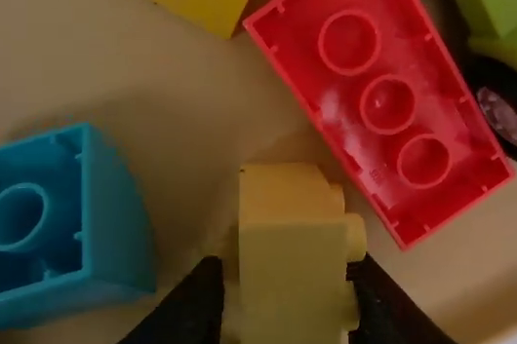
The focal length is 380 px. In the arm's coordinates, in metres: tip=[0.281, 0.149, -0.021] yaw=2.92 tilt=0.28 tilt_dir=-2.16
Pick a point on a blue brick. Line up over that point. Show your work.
Blue brick: at (115, 229)
Where the gripper would land: (286, 274)
Offset right in the picture ≈ -0.037 m
Offset up in the picture ≈ 0.018 m
Picture right, in the arm's axes = (cos(yaw), sin(yaw)) = (cos(2.92), sin(2.92)) = (-0.976, 0.220)
Picture up, in the arm's axes = (-sin(yaw), cos(yaw)) = (-0.220, -0.976)
Move = offset right × picture right + offset up × picture up = -0.037 × (-0.976, 0.220) + 0.018 × (-0.220, -0.976) = (0.032, -0.026) m
Target = tip + move = (0.281, 0.149) + (0.032, -0.026) = (0.313, 0.123) m
Distance to move = √(0.032² + (-0.026)²) = 0.041 m
Lined up already (within 0.02 m)? 0.041 ≥ 0.02, so no
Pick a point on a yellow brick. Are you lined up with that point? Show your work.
Yellow brick: at (294, 265)
Where the gripper would land: (286, 274)
Offset right in the picture ≈ 0.000 m
Offset up in the picture ≈ 0.015 m
Picture right, in the arm's axes = (cos(yaw), sin(yaw)) = (cos(2.92), sin(2.92)) = (-0.976, 0.220)
Picture up, in the arm's axes = (-sin(yaw), cos(yaw)) = (-0.220, -0.976)
Move = offset right × picture right + offset up × picture up = 0.000 × (-0.976, 0.220) + 0.015 × (-0.220, -0.976) = (-0.003, -0.015) m
Target = tip + move = (0.281, 0.149) + (-0.003, -0.015) = (0.278, 0.134) m
Distance to move = √((-0.003)² + (-0.015)²) = 0.015 m
Lined up (within 0.02 m)? 0.015 < 0.02, so yes
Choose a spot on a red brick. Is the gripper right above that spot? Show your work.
Red brick: at (432, 163)
Where the gripper would land: (286, 274)
Offset right in the picture ≈ 0.034 m
Offset up in the picture ≈ 0.029 m
Picture right, in the arm's axes = (cos(yaw), sin(yaw)) = (cos(2.92), sin(2.92)) = (-0.976, 0.220)
Picture up, in the arm's axes = (-sin(yaw), cos(yaw)) = (-0.220, -0.976)
Move = offset right × picture right + offset up × picture up = 0.034 × (-0.976, 0.220) + 0.029 × (-0.220, -0.976) = (-0.040, -0.021) m
Target = tip + move = (0.281, 0.149) + (-0.040, -0.021) = (0.241, 0.128) m
Distance to move = √((-0.040)² + (-0.021)²) = 0.045 m
Lined up (within 0.02 m)? 0.045 ≥ 0.02, so no
